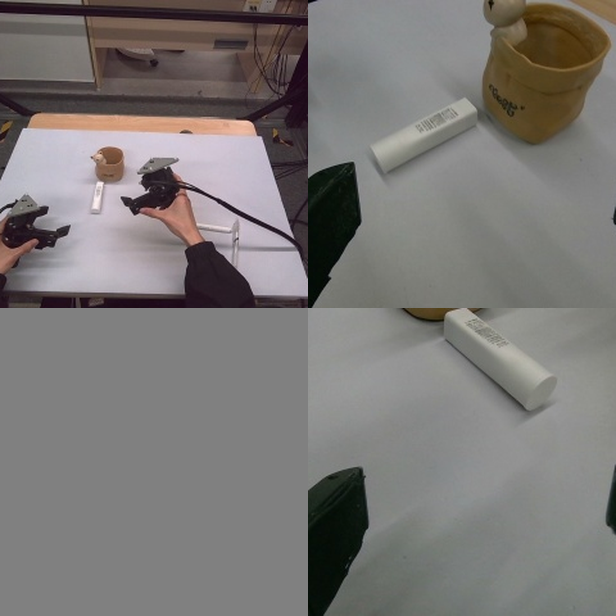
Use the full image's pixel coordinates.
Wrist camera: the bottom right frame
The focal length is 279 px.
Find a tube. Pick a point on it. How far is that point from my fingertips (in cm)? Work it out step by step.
Where the fingertips would meet: at (483, 477), depth: about 11.2 cm
Tube: at (501, 356), depth: about 16.7 cm
Ahead = object depth - fingertip depth = 16.7 - 11.2 = 5.5 cm
Right of the fingertips: about 1.6 cm
Down from the fingertips: about -7.0 cm
Straight-line distance = sqrt(ahead^2 + right^2 + down^2) = sqrt(5.5^2 + 1.6^2 + (-7.0)^2) = 9.0 cm
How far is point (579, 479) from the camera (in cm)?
14.6
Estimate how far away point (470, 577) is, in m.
0.113
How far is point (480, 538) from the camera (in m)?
0.123
